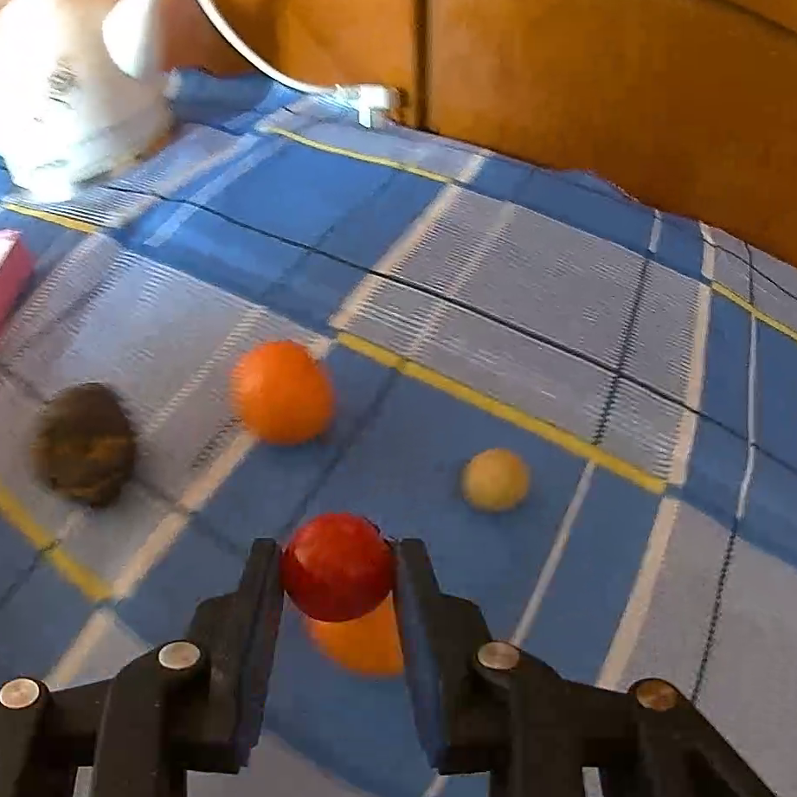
(1) Depth of the dark brown fruit seen at [86, 438] from the viewer?
Solution: 0.193 meters
(2) Can you estimate how far the small beige fruit seen at [494, 478] is from the dark brown fruit seen at [86, 438]?
Solution: 0.157 meters
(3) To grasp the small red fruit seen at [336, 563], what opening width is needed?
Solution: 0.025 meters
(4) Between the small red fruit seen at [336, 563] and the small beige fruit seen at [494, 478], which is nearer the lens?
Solution: The small red fruit
